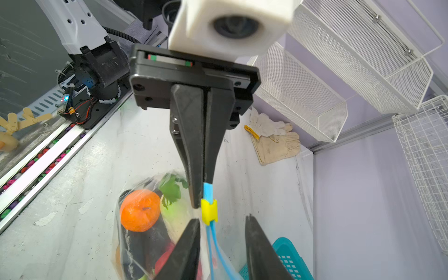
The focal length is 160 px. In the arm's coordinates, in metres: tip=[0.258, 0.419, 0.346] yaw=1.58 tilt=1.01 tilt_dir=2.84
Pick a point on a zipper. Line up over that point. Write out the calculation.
Zipper: pixel (210, 212)
Going straight down, the gripper lands at: (210, 224)
Error right in the image ≈ -0.002 m
Error up in the image ≈ 0.007 m
Image right, in the arm's axes = (cos(yaw), sin(yaw)) = (cos(1.58), sin(1.58)) = (-0.009, 1.000)
Image up, in the arm's axes = (-sin(yaw), cos(yaw)) = (-1.000, -0.009)
Move = error right × image right + error up × image up = -0.002 × (-0.009, 1.000) + 0.007 × (-1.000, -0.009) = (-0.007, -0.002) m
Target = tip + move = (0.258, 0.419) + (-0.007, -0.002) = (0.251, 0.417) m
Distance to move = √((-0.007)² + (-0.002)²) = 0.007 m
Lined up before moving (within 0.02 m)? 0.007 < 0.02, so yes
